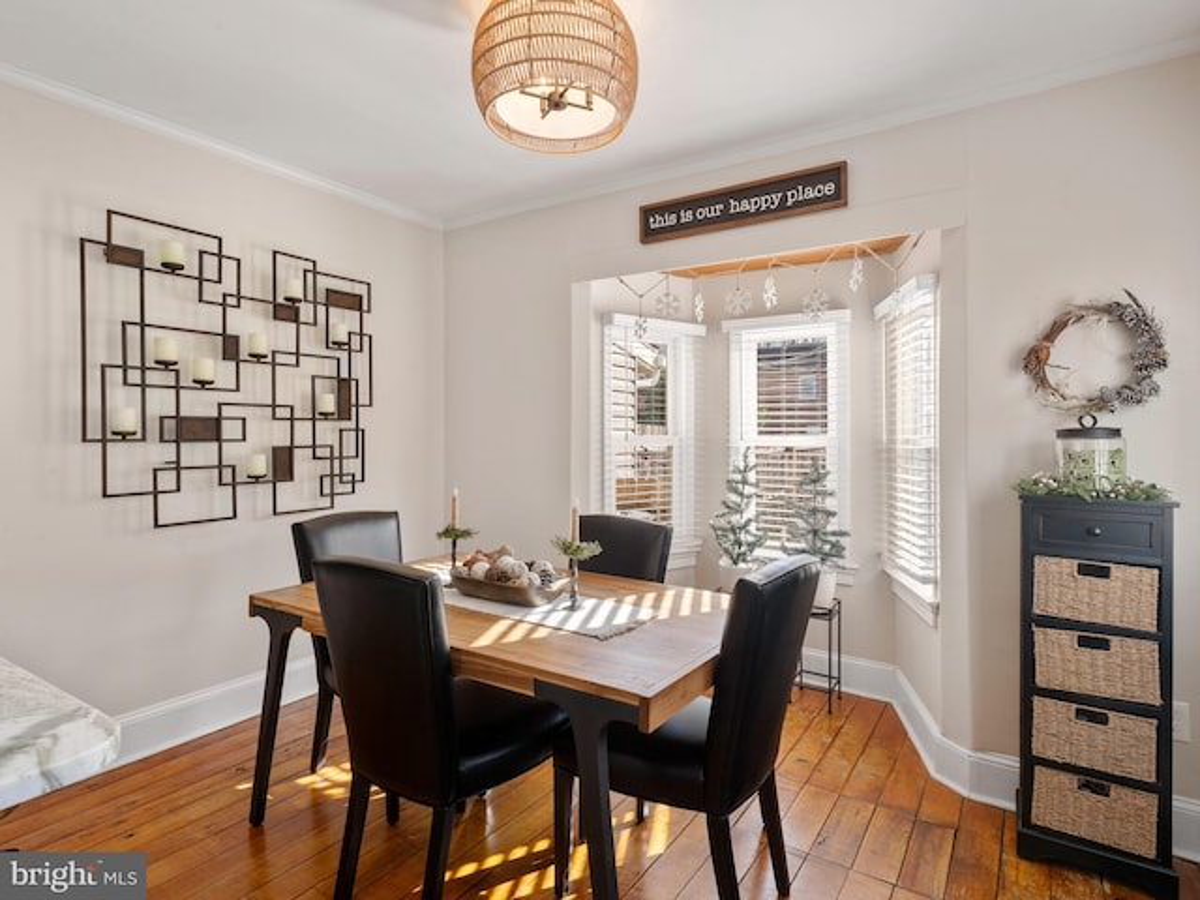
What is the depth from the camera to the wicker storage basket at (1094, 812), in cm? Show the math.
Edges: (1030, 795), (1157, 829)
Physical span across the view ≈ 40.4 cm
Span in the image = √((1157 − 1030)² + (829 − 795)²) = 131 px
Focal length ≈ 680 px
Distance from the camera = focal length × physical span / span in the image = 680 × 40.4 / 131 = 209.7 cm
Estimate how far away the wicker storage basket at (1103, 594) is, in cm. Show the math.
Edges: (1032, 586), (1159, 601)
Physical span across the view ≈ 39.4 cm
Span in the image = √((1159 − 1032)² + (601 − 586)²) = 128 px
Distance from the camera = focal length × physical span / span in the image = 680 × 39.4 / 128 = 209.3 cm
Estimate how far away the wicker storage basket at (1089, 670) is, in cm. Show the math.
Edges: (1033, 656), (1160, 674)
Physical span across the view ≈ 39.6 cm
Span in the image = √((1160 − 1033)² + (674 − 656)²) = 128 px
Distance from the camera = focal length × physical span / span in the image = 680 × 39.6 / 128 = 210.4 cm
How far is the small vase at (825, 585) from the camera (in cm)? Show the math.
Edges: (831, 568), (822, 608)
Physical span across the view ≈ 20.2 cm
Span in the image = √((831 − 822)² + (608 − 568)²) = 41 px
Distance from the camera = focal length × physical span / span in the image = 680 × 20.2 / 41 = 335.0 cm
